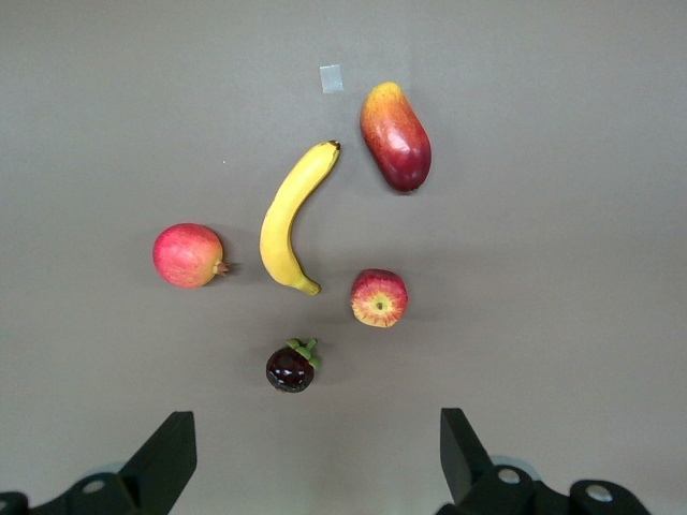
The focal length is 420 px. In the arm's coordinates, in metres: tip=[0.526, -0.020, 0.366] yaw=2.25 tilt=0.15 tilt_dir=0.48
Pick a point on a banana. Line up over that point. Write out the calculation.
Banana: at (313, 166)
Spot straight below the gripper: (346, 242)
Gap right in the picture ~ -0.036 m
Gap up in the picture ~ 0.096 m
Picture right, in the arm's axes = (cos(yaw), sin(yaw)) = (cos(2.25), sin(2.25)) = (-0.628, 0.778)
Picture up, in the arm's axes = (-sin(yaw), cos(yaw)) = (-0.778, -0.628)
Move = gap right * picture right + gap up * picture up = -0.036 * (-0.628, 0.778) + 0.096 * (-0.778, -0.628) = (-0.052, -0.088) m
Target = tip + move = (0.526, -0.020) + (-0.052, -0.088) = (0.474, -0.108) m
Length of the move = sqrt((-0.052)**2 + (-0.088)**2) = 0.102 m
Lined up to begin with (within 0.02 m)? 0.102 >= 0.02, so no
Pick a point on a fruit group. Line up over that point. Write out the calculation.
Fruit group: at (394, 134)
Spot straight below the gripper: (346, 242)
Gap right in the picture ~ 0.055 m
Gap up in the picture ~ 0.128 m
Picture right, in the arm's axes = (cos(yaw), sin(yaw)) = (cos(2.25), sin(2.25)) = (-0.628, 0.778)
Picture up, in the arm's axes = (-sin(yaw), cos(yaw)) = (-0.778, -0.628)
Move = gap right * picture right + gap up * picture up = 0.055 * (-0.628, 0.778) + 0.128 * (-0.778, -0.628) = (-0.134, -0.038) m
Target = tip + move = (0.526, -0.020) + (-0.134, -0.038) = (0.392, -0.058) m
Length of the move = sqrt((-0.134)**2 + (-0.038)**2) = 0.139 m
Lined up to begin with (within 0.02 m)? 0.139 >= 0.02, so no
